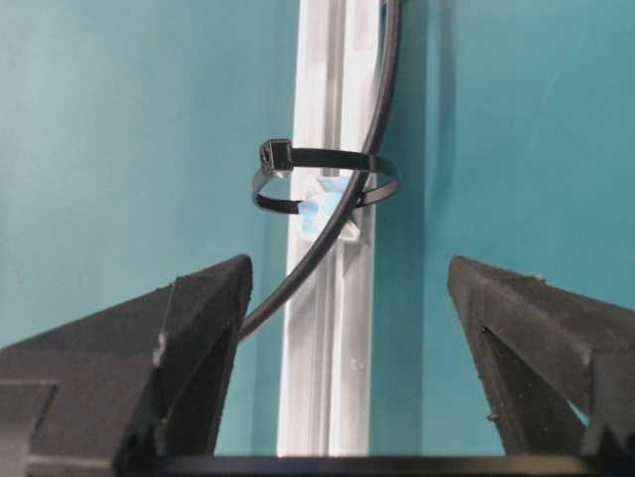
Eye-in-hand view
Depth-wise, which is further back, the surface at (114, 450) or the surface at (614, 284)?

In this photo, of the surface at (114, 450) and the surface at (614, 284), the more distant one is the surface at (614, 284).

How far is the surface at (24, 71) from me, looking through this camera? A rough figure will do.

The depth of the surface at (24, 71) is 10 inches.

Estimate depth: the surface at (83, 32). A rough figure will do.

The surface at (83, 32) has a depth from the camera of 10 inches.

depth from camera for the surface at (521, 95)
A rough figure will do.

The surface at (521, 95) is at a depth of 10 inches.

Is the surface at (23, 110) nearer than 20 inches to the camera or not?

Yes.

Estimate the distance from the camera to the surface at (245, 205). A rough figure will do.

Measured from the camera, the surface at (245, 205) is 10 inches away.

